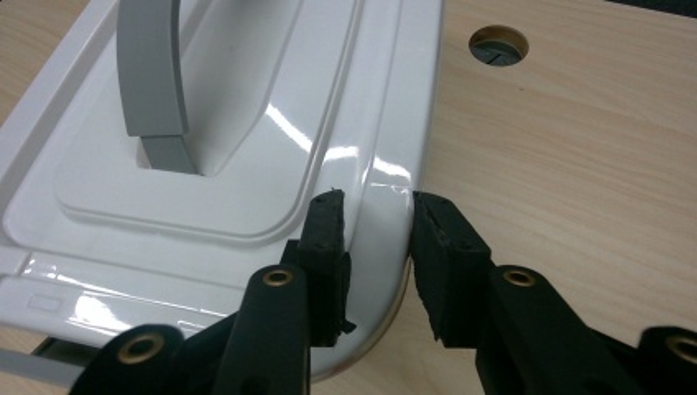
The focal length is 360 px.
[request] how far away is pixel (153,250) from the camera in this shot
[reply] 165 millimeters.
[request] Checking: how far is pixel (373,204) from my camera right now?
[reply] 123 millimeters.
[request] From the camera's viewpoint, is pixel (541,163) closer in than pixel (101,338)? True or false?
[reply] False.
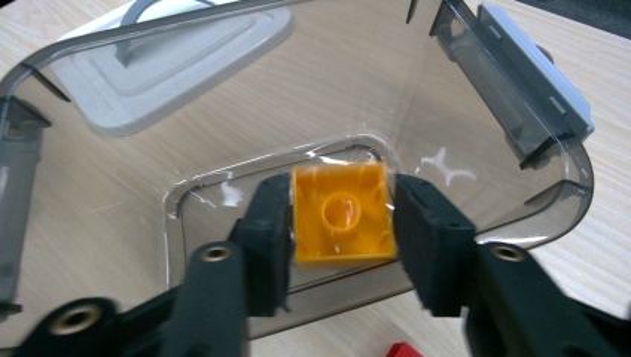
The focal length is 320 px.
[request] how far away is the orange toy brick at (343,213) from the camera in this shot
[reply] 101 millimeters.
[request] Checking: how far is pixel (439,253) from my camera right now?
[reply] 71 millimeters.
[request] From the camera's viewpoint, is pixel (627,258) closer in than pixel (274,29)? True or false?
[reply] False.
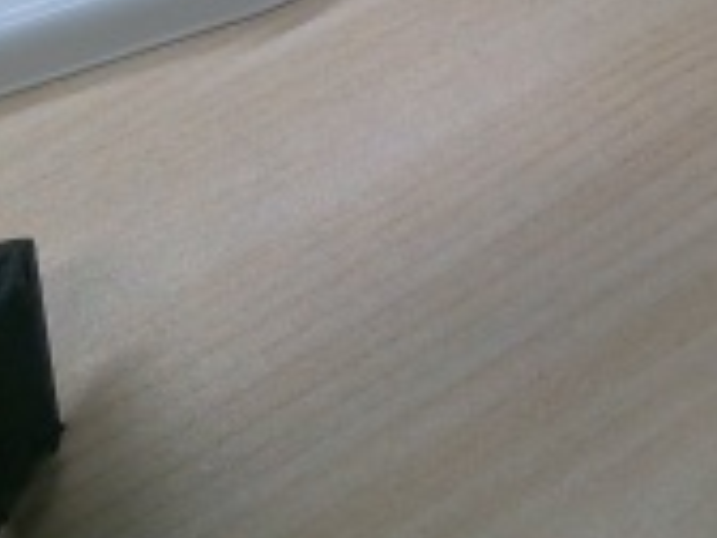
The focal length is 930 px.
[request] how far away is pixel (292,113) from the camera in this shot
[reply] 115 millimeters.
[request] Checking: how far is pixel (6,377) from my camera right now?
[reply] 79 millimeters.
